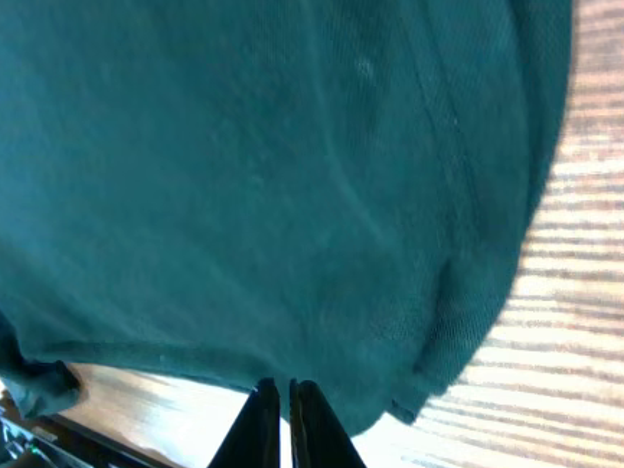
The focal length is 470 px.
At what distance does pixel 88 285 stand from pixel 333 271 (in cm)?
16.5

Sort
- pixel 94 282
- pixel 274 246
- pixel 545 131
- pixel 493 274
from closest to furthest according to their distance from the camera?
pixel 545 131
pixel 493 274
pixel 274 246
pixel 94 282

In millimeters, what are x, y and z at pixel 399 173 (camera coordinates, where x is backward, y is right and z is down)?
(-120, 22, -15)

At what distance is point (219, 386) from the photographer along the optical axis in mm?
240

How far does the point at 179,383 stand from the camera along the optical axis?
0.868 ft

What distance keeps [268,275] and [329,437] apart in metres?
0.103

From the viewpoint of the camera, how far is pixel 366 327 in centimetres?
15.6

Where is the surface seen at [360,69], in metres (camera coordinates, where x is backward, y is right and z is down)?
(-0.111, 0.012, -0.039)

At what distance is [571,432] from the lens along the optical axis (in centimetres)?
14.1

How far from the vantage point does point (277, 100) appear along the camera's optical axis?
128 mm

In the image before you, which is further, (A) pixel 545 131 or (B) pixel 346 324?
(B) pixel 346 324

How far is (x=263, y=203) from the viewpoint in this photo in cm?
15.3

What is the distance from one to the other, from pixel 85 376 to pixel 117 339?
3.96 inches

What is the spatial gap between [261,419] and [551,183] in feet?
0.262

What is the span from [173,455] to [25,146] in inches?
9.64

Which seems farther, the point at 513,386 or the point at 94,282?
the point at 94,282

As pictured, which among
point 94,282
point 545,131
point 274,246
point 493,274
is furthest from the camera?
point 94,282

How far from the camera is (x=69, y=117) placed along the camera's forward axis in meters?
0.178

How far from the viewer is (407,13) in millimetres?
99

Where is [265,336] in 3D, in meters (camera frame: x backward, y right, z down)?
(-0.191, -0.019, 0.042)

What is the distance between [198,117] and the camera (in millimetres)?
146

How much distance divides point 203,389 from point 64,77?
0.169 meters

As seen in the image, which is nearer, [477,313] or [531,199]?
[531,199]
